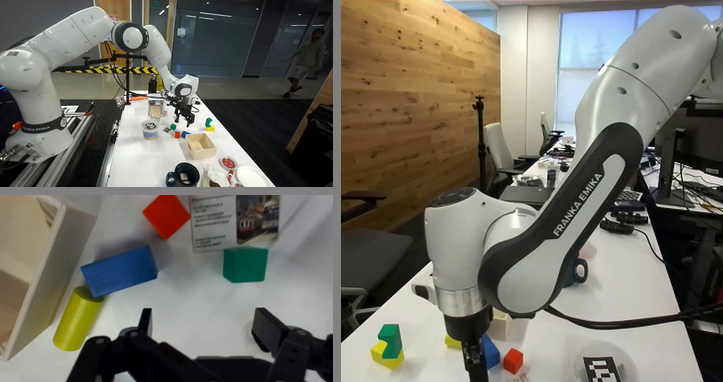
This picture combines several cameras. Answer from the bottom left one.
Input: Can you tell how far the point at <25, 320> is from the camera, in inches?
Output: It's 5.9 inches away.
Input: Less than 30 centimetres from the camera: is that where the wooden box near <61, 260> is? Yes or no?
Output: yes
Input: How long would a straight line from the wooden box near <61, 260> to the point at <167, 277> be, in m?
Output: About 0.097 metres apart.
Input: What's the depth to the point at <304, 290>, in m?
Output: Maybe 0.207 metres.
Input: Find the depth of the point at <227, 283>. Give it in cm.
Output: The point at <227, 283> sits about 20.2 centimetres away.
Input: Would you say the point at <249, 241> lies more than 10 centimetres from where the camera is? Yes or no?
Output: yes
